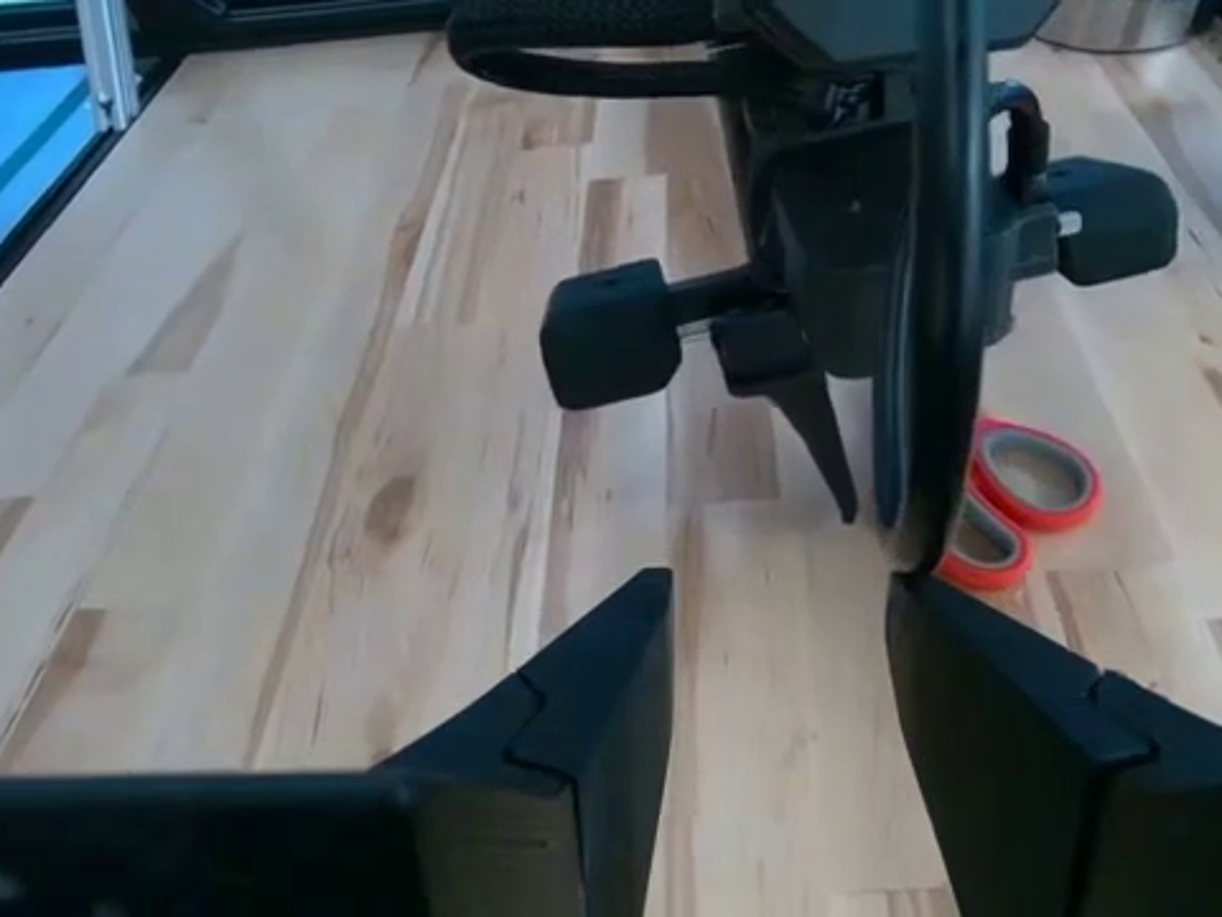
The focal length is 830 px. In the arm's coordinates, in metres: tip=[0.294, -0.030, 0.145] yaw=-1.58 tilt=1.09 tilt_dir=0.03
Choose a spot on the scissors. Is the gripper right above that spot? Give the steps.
Scissors: at (1032, 480)
Going straight down, the gripper lands at: (792, 905)
Error right in the picture: about 0.097 m
Error up in the picture: about 0.142 m
Picture right, in the arm's axes = (cos(yaw), sin(yaw)) = (cos(-1.58), sin(-1.58)) = (-0.009, -1.000)
Picture up, in the arm's axes = (-sin(yaw), cos(yaw)) = (1.000, -0.009)
Move = error right * picture right + error up * picture up = 0.097 * (-0.009, -1.000) + 0.142 * (1.000, -0.009) = (0.141, -0.098) m
Goal = tip + move = (0.294, -0.030) + (0.141, -0.098) = (0.435, -0.128) m
Length of the move = sqrt(0.141^2 + (-0.098)^2) = 0.172 m
Lined up (within 0.02 m)? 0.172 >= 0.02, so no
